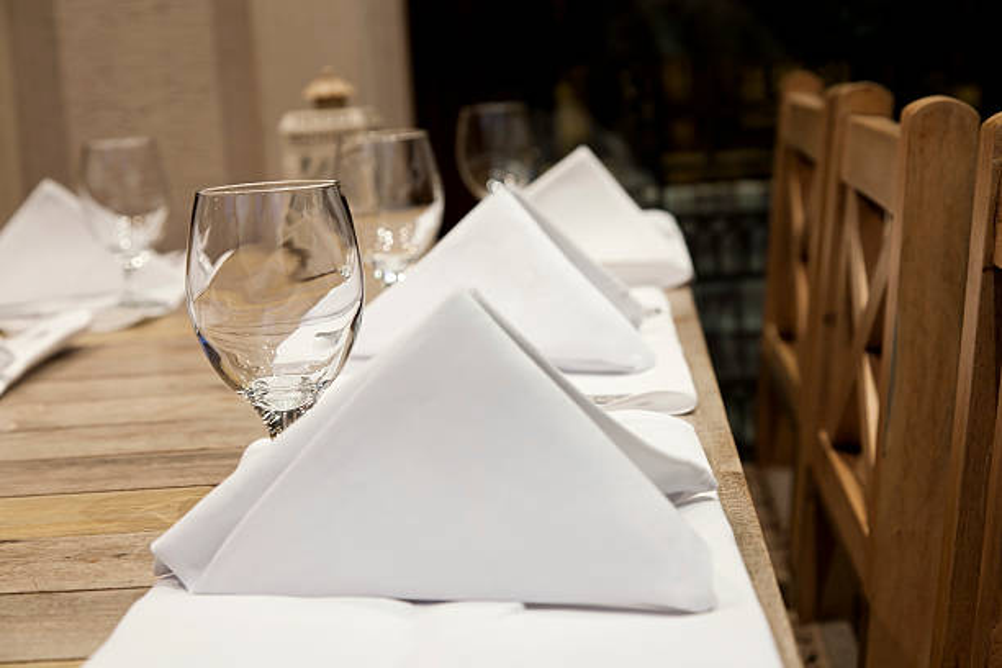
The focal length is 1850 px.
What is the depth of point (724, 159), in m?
2.896
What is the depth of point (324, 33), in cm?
268.9
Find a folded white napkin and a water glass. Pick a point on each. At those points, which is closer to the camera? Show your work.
Folded white napkin: pixel (452, 490), depth ≈ 91.8 cm
Water glass: pixel (125, 202), depth ≈ 148.9 cm
Depths: 91.8 < 148.9
Closer to the camera: folded white napkin
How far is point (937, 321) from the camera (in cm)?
128.6
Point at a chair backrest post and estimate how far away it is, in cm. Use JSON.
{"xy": [781, 208], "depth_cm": 225.2}
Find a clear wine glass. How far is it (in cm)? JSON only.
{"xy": [275, 292], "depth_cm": 97.6}
